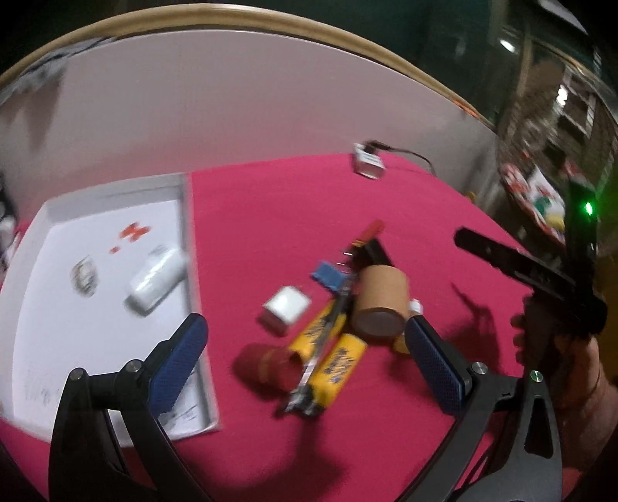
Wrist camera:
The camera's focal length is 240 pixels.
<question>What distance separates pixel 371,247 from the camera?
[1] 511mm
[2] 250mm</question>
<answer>2</answer>
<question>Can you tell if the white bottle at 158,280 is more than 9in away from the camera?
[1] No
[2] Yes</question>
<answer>1</answer>
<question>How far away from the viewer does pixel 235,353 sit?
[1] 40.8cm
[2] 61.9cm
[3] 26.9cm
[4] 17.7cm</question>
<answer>4</answer>
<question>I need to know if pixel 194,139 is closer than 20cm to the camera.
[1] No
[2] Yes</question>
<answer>1</answer>
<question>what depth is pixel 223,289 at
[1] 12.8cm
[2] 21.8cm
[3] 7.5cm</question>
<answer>2</answer>
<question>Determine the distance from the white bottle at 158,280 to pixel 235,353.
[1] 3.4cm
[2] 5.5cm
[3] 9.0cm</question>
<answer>3</answer>
